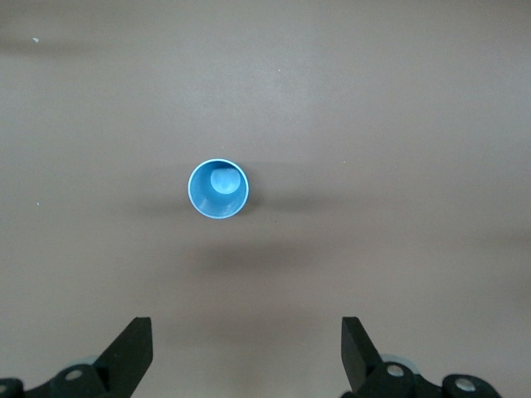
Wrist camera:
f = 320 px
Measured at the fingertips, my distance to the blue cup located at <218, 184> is 0.37 metres.
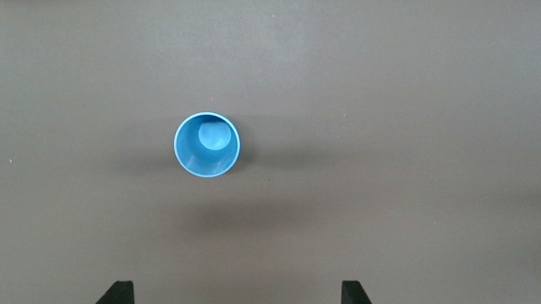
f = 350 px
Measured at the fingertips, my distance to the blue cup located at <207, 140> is 0.37 metres.
